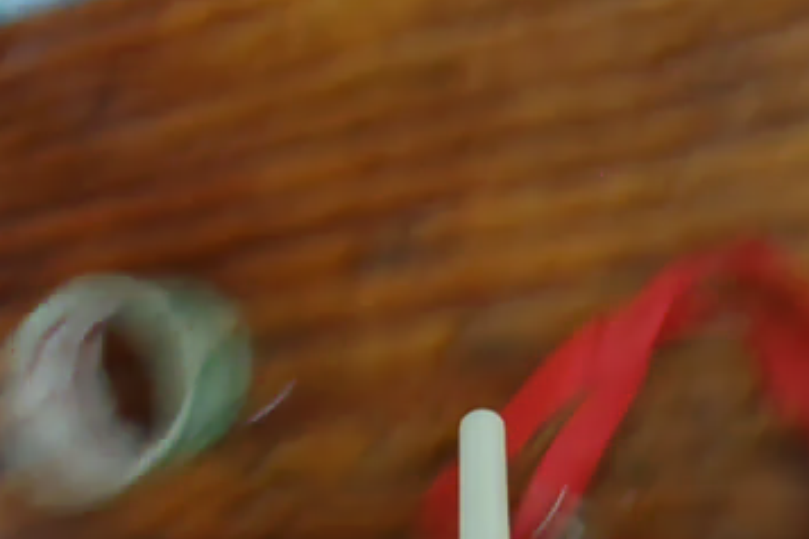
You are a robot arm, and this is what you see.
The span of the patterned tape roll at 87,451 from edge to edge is 127 mm.
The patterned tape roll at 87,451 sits 491 mm from the camera.
